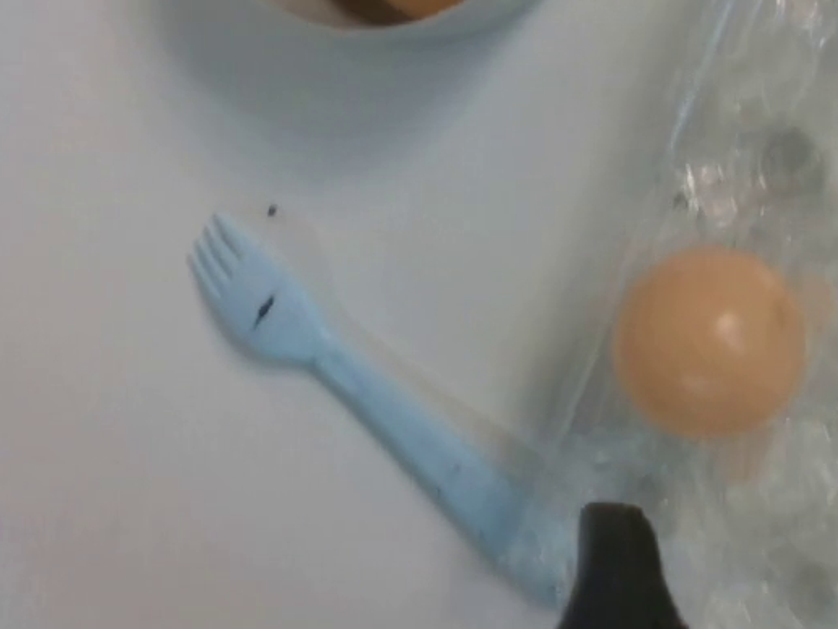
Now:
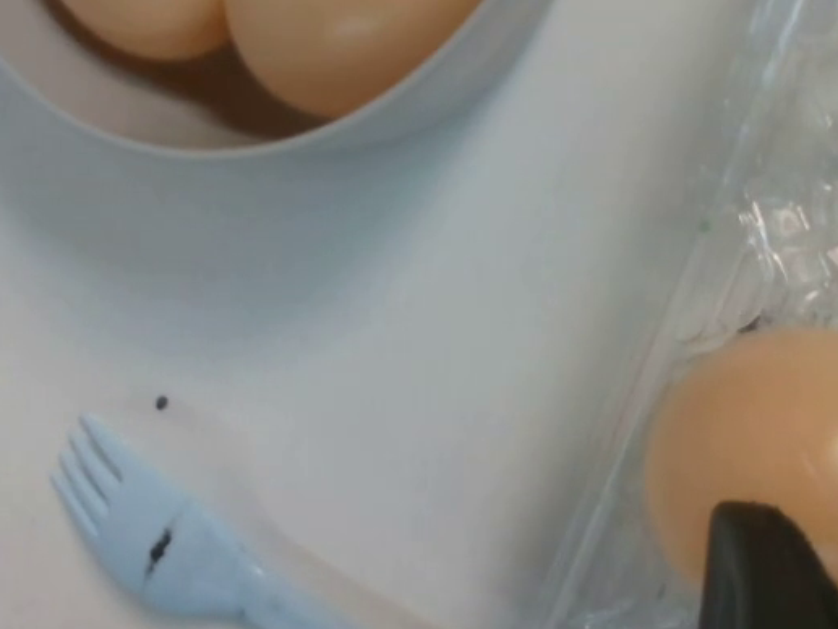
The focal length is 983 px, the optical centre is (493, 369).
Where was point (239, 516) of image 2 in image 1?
[317, 301]
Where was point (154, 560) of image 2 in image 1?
[260, 316]
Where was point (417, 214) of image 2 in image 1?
[465, 102]
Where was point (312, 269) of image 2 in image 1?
[387, 133]
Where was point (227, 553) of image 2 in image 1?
[308, 323]
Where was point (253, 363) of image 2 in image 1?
[338, 196]
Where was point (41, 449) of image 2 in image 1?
[180, 242]
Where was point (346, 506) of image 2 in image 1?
[392, 301]
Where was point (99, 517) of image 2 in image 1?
[221, 291]
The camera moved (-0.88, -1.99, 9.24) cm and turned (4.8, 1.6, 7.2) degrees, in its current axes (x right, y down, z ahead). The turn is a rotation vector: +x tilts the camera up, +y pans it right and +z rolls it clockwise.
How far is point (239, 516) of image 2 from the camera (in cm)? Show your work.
Same point in image 1: (317, 301)
Lens distortion: small
Without the rotation = (317, 301) rotated by (-4.8, -1.6, -7.2) degrees = (287, 408)
Disparity in y = 408 − 516 = -108 px
Pixels from centre = 408 − 369 = 39 px
Depth = (focal length × move down − pixels from centre × move ahead) ÷ disparity = (983 × (-1.99) − 39 × 9.24) ÷ (-108) = (-1956.17 − 360.36) ÷ (-108) = -2316.53 ÷ (-108) = 21.4 cm
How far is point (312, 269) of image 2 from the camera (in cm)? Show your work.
Same point in image 1: (387, 133)
Lens distortion: small
Without the rotation = (387, 133) rotated by (-4.8, -1.6, -7.2) degrees = (338, 234)
Disparity in y = 234 − 269 = -35 px
Pixels from centre = 234 − 369 = -135 px
Depth = (focal length × move down − pixels from centre × move ahead) ÷ disparity = (983 × (-1.99) − (-135) × 9.24) ÷ (-35) = (-1956.17 − (-1247.4)) ÷ (-35) = -708.77 ÷ (-35) = 20.3 cm
